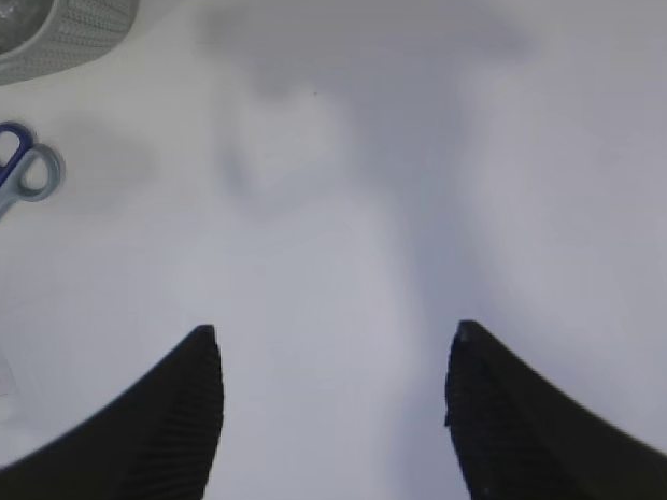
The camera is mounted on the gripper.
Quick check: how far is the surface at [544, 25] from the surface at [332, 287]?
19.0 centimetres

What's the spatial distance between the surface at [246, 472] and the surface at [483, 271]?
20.4 centimetres

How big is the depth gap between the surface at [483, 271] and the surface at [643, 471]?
24.9 centimetres

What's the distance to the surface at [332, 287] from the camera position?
32.7 centimetres

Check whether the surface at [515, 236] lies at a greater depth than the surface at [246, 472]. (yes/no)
no

